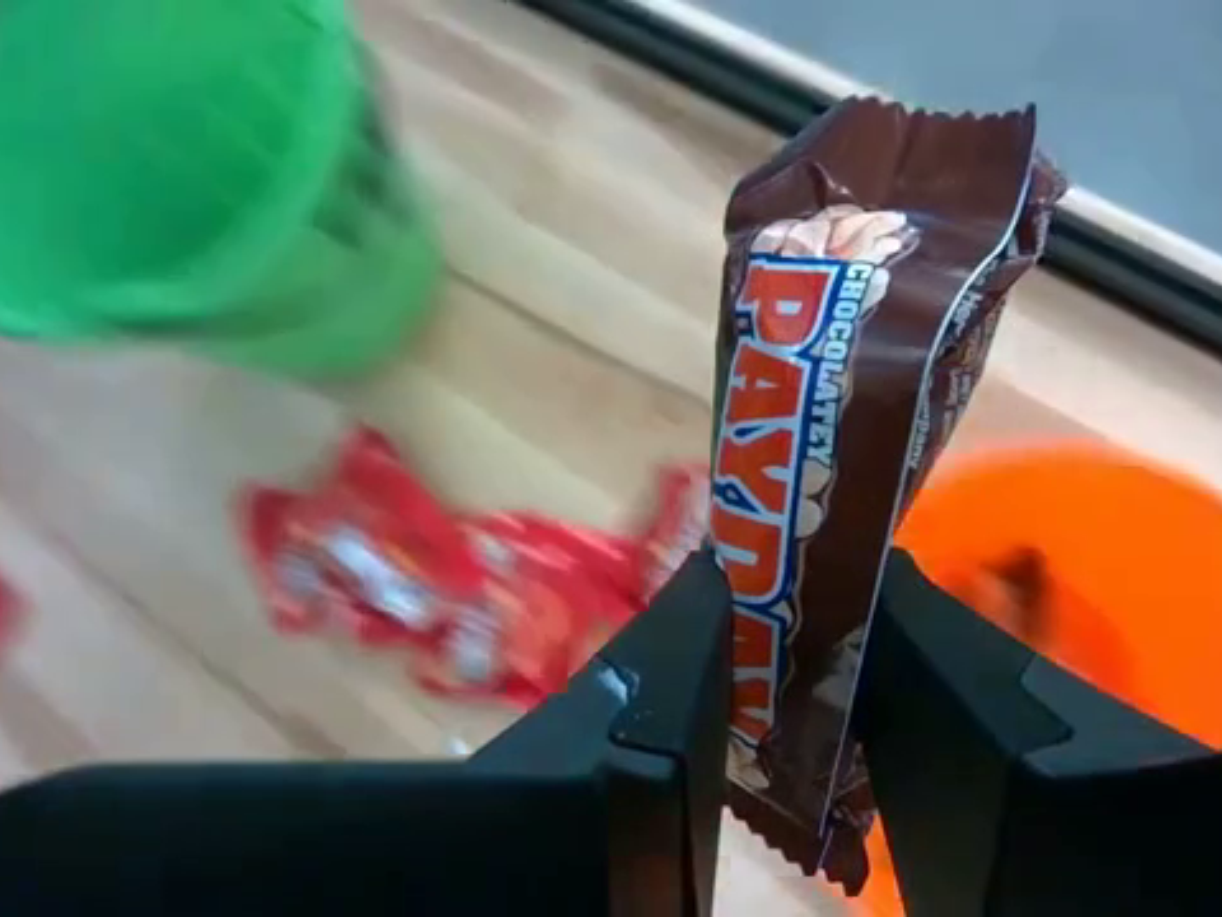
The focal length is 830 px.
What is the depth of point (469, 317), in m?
0.390
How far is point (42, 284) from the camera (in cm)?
29.6
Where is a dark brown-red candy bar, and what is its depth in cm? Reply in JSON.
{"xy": [887, 225], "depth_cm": 8.7}
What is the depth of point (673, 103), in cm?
40.2
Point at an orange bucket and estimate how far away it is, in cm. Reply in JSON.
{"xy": [1164, 597], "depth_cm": 26.0}
